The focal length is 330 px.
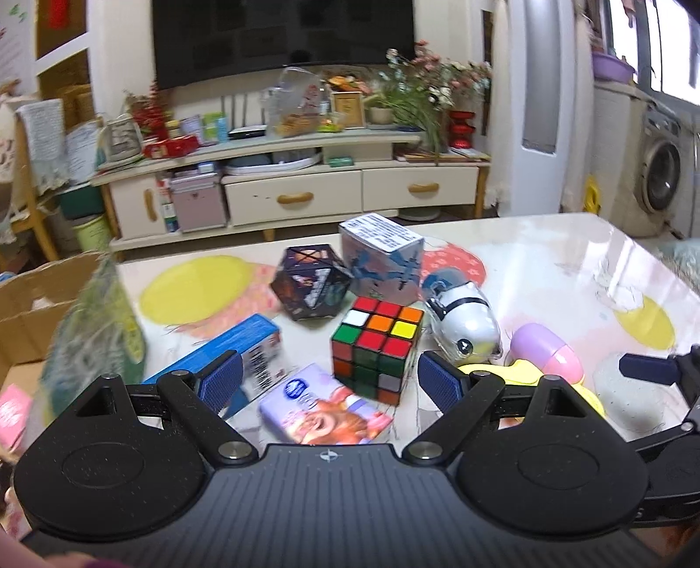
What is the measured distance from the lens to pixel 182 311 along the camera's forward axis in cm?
30.7

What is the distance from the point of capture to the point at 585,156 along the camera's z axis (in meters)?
1.003

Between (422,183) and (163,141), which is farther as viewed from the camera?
(422,183)

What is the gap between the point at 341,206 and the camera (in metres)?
1.211

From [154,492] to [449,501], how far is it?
0.055 meters

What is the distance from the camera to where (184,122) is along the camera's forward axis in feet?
3.536

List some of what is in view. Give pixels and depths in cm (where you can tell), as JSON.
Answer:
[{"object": "cardboard box", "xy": [26, 301]}, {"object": "purple tissue pack", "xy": [323, 411], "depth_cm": 17.6}]

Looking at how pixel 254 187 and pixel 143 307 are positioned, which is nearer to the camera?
pixel 143 307

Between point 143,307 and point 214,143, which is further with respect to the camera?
point 214,143

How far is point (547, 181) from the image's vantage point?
1.123m

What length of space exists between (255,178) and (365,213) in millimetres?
436

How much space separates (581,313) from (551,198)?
3.922ft

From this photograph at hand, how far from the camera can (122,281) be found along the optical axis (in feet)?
1.182

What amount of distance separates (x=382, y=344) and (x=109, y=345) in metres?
0.185

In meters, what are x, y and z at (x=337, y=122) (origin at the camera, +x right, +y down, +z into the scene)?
(0.018, -0.570, 1.105)

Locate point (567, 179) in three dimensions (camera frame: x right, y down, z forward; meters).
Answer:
(1.015, -0.425, 1.093)

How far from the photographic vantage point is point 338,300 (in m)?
0.278

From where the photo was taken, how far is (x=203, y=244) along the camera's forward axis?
1.261 metres
